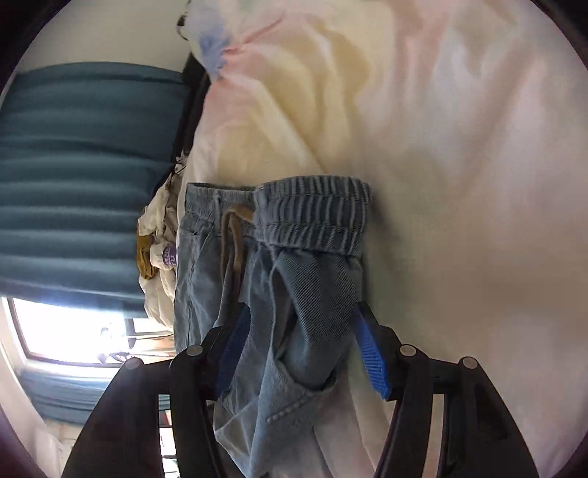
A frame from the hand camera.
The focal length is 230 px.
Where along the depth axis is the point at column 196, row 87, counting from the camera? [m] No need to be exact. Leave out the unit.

1.13

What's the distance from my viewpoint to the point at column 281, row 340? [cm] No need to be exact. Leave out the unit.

12

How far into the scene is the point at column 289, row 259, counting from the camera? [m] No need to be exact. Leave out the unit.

0.12

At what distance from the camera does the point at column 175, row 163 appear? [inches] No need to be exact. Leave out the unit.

48

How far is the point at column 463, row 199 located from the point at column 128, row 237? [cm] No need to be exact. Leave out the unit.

161

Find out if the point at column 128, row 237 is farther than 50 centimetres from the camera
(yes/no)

yes

